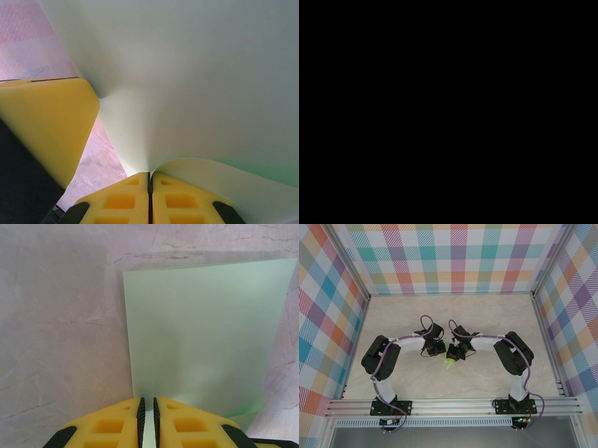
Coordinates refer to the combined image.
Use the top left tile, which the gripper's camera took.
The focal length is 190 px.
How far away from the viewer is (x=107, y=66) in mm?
74

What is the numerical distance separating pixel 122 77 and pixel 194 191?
52 mm

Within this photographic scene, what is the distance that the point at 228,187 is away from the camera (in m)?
0.065

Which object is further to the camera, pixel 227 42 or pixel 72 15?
pixel 72 15

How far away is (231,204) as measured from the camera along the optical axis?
0.067 m

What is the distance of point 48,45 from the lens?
0.302ft

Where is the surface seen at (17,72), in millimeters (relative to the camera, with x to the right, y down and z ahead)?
(-98, -29, 134)

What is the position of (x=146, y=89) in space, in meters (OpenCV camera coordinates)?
(-0.001, -0.008, 0.068)

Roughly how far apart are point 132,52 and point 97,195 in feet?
0.174

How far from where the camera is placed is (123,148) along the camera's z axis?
98 mm

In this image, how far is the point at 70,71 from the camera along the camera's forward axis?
0.092 meters

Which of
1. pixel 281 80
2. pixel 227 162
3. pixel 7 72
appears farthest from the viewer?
pixel 7 72

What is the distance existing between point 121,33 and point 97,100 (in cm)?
3.3

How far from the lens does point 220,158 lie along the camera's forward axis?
0.064 m

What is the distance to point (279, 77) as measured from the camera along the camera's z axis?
0.138 ft

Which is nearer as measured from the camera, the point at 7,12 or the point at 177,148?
the point at 177,148

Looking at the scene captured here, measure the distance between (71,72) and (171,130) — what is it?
0.193ft
